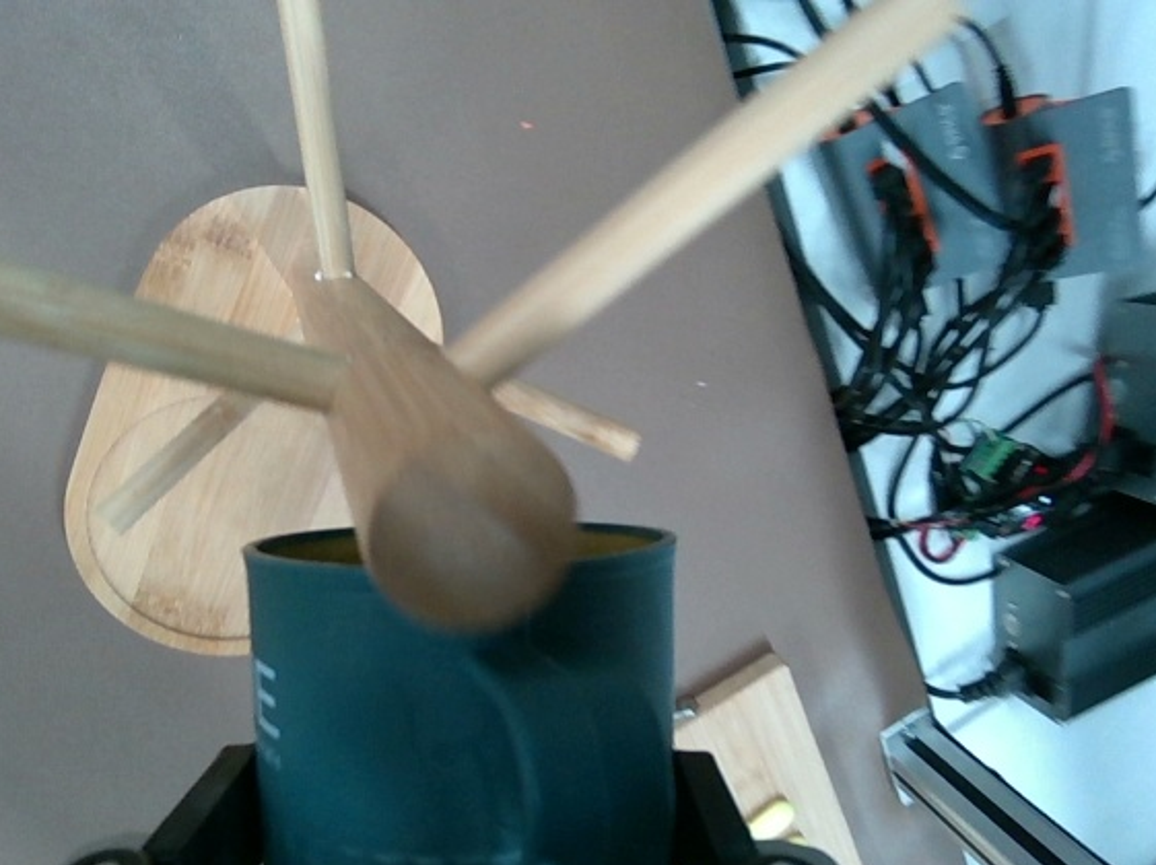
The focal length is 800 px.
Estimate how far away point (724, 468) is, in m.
0.442
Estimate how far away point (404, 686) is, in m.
0.105
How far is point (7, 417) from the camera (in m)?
0.328
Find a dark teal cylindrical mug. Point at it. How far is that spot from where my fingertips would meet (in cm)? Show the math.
Where the fingertips would meet: pixel (467, 805), depth ≈ 16.4 cm
Dark teal cylindrical mug: pixel (466, 787), depth ≈ 10.5 cm
Ahead = object depth - fingertip depth = 10.5 - 16.4 = -5.9 cm
Right of the fingertips ≈ 0.4 cm
Down from the fingertips ≈ -2.5 cm
Distance = √(ahead² + right² + down²) = √((-5.9)² + 0.4² + (-2.5)²) = 6.4 cm
